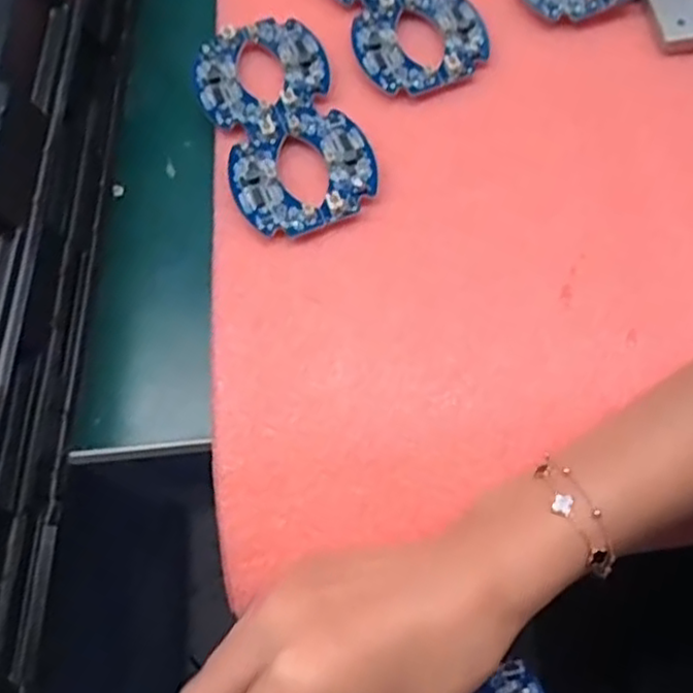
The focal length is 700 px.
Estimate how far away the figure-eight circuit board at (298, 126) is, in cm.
33.8
